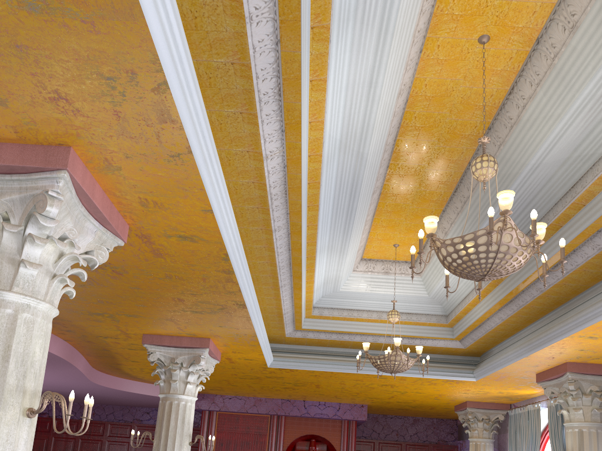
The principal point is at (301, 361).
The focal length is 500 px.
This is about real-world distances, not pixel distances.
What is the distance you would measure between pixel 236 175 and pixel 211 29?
1470 millimetres

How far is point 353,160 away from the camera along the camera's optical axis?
5.03 m

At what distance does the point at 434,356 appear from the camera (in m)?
10.1

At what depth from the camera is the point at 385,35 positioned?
3.57 m

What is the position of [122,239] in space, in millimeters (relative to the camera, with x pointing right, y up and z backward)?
(-1424, 965, -4018)

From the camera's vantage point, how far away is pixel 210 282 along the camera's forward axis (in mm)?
5294

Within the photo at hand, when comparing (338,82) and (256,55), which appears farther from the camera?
(338,82)

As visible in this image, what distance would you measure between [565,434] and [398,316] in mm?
4394

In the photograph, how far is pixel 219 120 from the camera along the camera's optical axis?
359 cm

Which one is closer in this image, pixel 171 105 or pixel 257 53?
pixel 171 105

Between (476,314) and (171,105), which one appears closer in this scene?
(171,105)

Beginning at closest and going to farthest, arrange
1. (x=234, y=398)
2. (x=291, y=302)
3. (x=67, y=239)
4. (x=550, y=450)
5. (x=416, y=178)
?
(x=67, y=239) → (x=416, y=178) → (x=291, y=302) → (x=550, y=450) → (x=234, y=398)

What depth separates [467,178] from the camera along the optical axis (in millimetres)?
5930

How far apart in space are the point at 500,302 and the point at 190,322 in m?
4.39

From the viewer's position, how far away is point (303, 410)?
14.3 meters

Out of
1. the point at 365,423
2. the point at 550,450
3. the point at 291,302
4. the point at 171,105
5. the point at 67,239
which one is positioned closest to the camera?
the point at 171,105

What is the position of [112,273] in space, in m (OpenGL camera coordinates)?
(-1.96, 0.90, -5.24)

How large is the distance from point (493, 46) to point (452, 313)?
503 cm

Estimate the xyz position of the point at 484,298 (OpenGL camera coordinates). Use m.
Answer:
(2.76, 0.95, -7.58)

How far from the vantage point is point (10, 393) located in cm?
314

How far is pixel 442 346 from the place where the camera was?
9.50m

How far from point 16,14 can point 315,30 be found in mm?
1736

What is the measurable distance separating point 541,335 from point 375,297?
2977 mm
